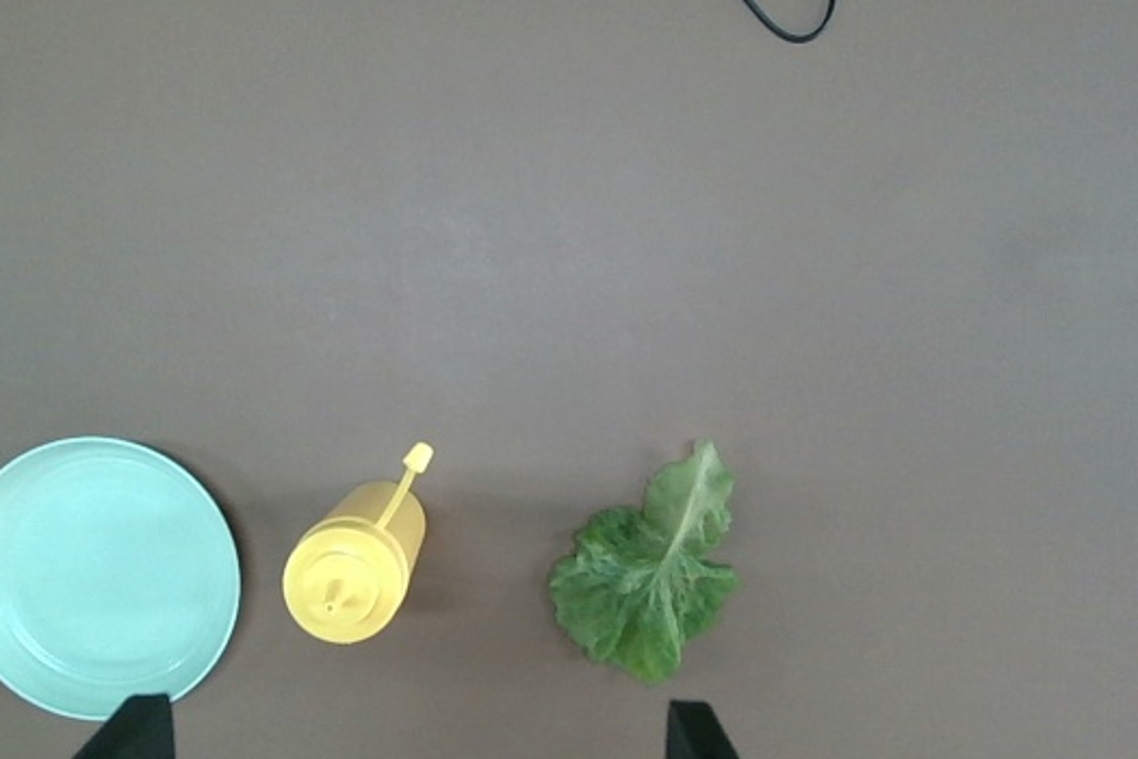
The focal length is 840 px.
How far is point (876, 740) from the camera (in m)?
0.603
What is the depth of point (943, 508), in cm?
59.2
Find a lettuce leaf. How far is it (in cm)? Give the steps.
Position in the image: (636, 590)
Opposite edges: (581, 645), (730, 497)
Size in the image = √((730 - 581)² + (645 - 497)²) = 210 px
True size ≈ 14.7 cm
Distance from the camera = focal length × true size / size in the image = 840 × 14.7 / 210 = 58.8 cm
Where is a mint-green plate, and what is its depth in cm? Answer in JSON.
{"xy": [96, 558], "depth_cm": 59.0}
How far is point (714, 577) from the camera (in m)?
0.578
